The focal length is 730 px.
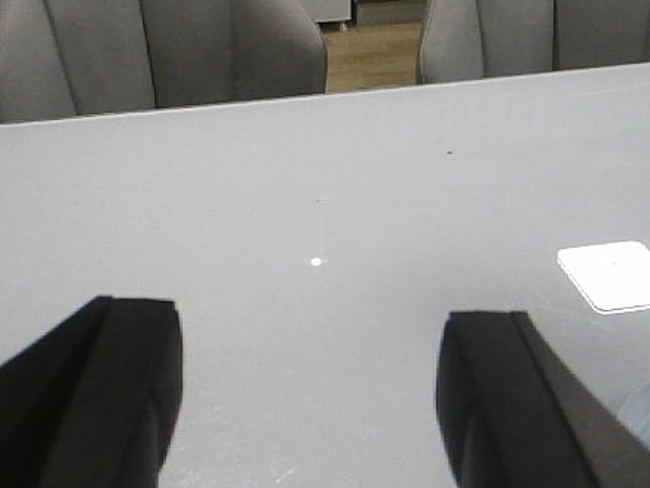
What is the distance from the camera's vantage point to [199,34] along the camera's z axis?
109.0 cm

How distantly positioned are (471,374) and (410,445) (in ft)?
1.207

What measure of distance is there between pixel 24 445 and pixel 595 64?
3.775 feet

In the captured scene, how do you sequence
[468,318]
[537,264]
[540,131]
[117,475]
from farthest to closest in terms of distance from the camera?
[540,131] > [537,264] > [468,318] > [117,475]

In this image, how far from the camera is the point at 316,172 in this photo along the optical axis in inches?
28.77

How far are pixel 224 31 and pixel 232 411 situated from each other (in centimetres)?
75.2

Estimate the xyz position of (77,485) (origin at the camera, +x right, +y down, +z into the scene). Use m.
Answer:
(-0.026, 0.025, 0.078)

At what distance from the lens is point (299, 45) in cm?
103.7

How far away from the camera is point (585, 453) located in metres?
0.084

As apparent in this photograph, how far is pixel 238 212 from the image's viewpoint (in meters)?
0.673

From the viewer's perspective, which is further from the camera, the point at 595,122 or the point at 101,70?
the point at 101,70

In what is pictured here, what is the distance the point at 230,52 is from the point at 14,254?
1.871 feet

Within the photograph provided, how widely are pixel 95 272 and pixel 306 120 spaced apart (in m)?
0.326

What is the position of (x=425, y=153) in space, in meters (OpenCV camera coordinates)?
(0.105, -0.095, 0.756)

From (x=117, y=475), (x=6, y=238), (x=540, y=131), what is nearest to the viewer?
(x=117, y=475)

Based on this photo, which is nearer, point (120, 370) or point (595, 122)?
point (120, 370)

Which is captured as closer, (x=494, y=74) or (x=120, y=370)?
(x=120, y=370)

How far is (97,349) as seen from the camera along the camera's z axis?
3.94 inches

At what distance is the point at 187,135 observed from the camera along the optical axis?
80.9 cm

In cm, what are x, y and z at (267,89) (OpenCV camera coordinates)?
(-8.7, -23.5, 109.1)

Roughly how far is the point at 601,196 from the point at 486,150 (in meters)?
0.130

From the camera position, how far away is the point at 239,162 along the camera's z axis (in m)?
0.754

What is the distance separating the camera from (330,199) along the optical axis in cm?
68.8
